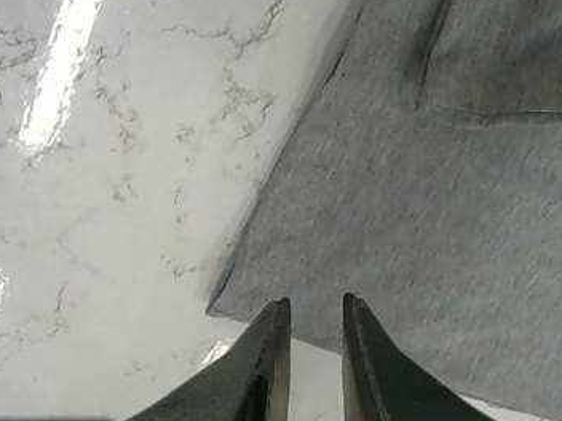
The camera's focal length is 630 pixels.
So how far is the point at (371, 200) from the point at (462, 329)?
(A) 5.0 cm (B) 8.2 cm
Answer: B
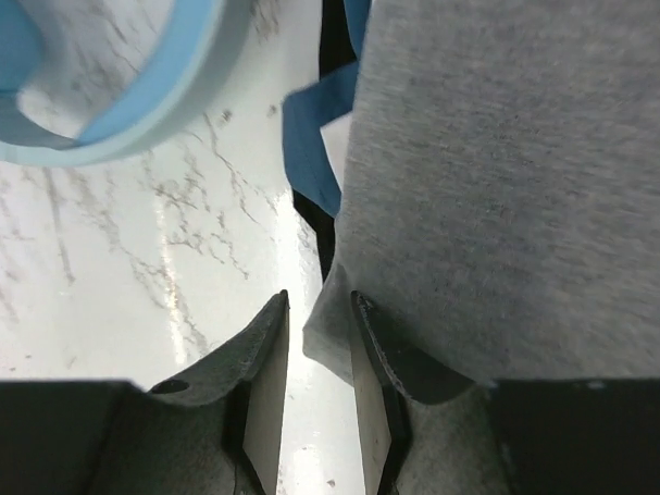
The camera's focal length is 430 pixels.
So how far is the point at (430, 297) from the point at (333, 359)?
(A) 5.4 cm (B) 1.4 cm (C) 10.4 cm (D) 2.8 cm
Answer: A
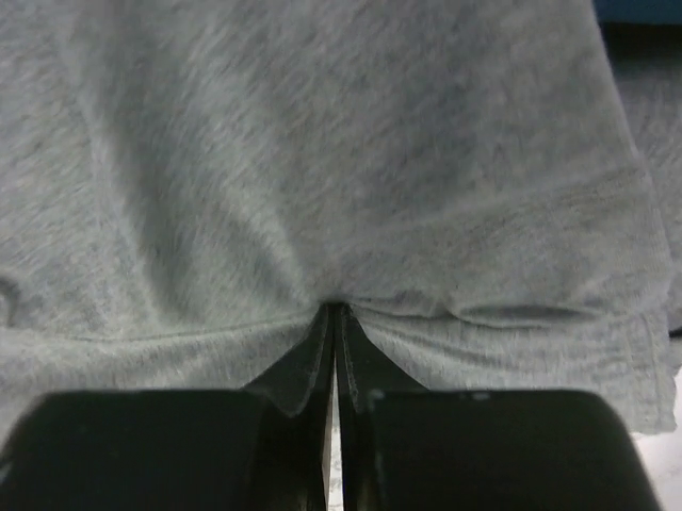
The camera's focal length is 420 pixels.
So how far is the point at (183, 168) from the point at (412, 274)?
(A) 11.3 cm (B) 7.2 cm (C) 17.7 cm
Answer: B
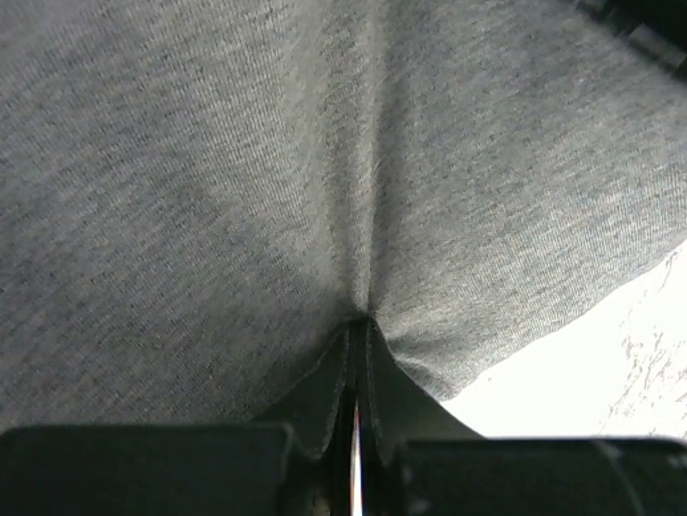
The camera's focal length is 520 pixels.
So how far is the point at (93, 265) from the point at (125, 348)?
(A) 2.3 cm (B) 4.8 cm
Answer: A
